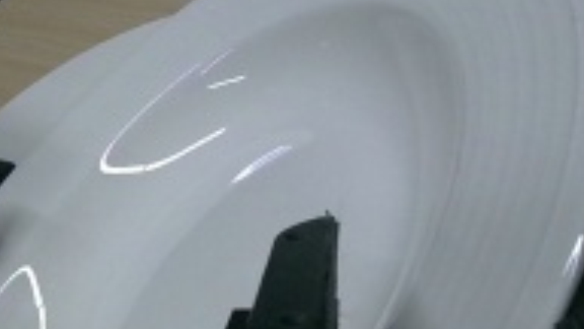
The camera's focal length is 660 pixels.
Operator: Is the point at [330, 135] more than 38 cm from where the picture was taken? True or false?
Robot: false
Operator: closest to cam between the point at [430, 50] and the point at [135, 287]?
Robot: point at [430, 50]
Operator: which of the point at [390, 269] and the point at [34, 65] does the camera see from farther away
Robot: point at [34, 65]
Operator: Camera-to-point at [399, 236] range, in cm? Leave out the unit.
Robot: 14.8
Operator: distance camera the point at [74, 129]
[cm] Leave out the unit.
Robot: 23.5
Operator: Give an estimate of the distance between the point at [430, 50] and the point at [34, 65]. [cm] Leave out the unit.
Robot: 31.6
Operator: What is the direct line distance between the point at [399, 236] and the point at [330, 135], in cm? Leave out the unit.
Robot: 4.6
